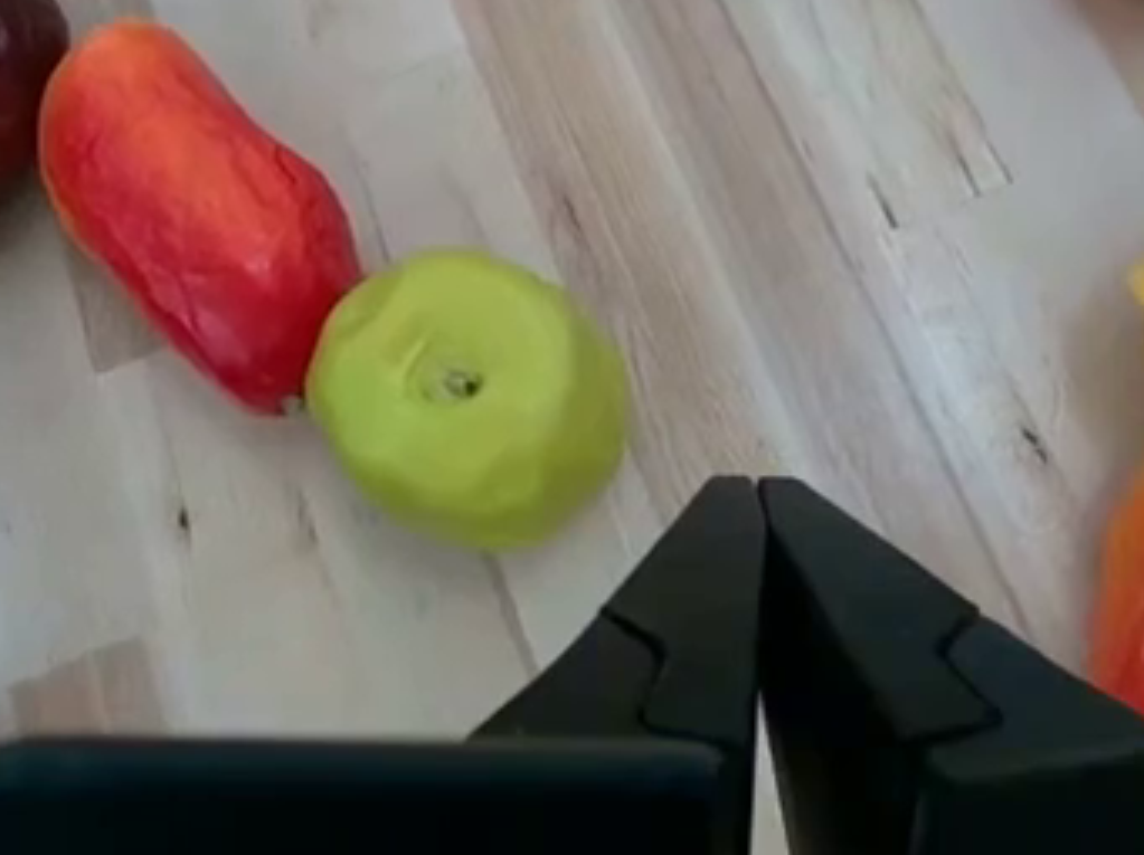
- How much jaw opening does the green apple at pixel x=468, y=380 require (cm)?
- Looks like 7.1 cm.
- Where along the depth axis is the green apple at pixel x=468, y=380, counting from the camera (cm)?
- Roughly 24.0 cm.
